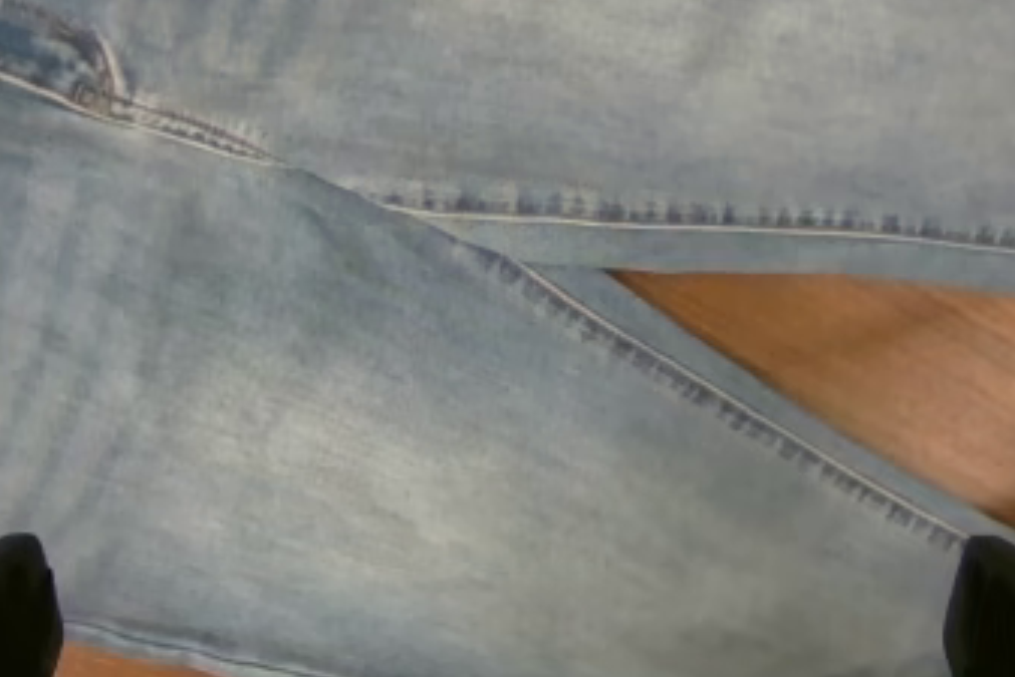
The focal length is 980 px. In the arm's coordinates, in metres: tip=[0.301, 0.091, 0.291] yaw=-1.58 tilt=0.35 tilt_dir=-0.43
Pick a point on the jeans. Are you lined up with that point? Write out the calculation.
Jeans: at (152, 73)
Going straight down, the gripper lands at: (394, 221)
Offset right in the picture ≈ -0.092 m
Offset up in the picture ≈ 0.057 m
Picture right, in the arm's axes = (cos(yaw), sin(yaw)) = (cos(-1.58), sin(-1.58)) = (-0.009, -1.000)
Picture up, in the arm's axes = (-sin(yaw), cos(yaw)) = (1.000, -0.009)
Move = offset right · picture right + offset up · picture up = -0.092 · (-0.009, -1.000) + 0.057 · (1.000, -0.009) = (0.058, 0.091) m
New position = tip + move = (0.301, 0.091) + (0.058, 0.091) = (0.359, 0.182) m
Distance to move = √(0.058² + 0.091²) = 0.108 m
Lined up (within 0.02 m)? 0.108 ≥ 0.02, so no
